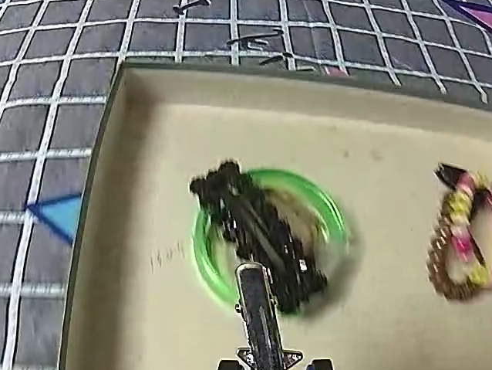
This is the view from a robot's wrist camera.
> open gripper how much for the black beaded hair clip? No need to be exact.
3 centimetres
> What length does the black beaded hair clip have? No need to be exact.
8 centimetres
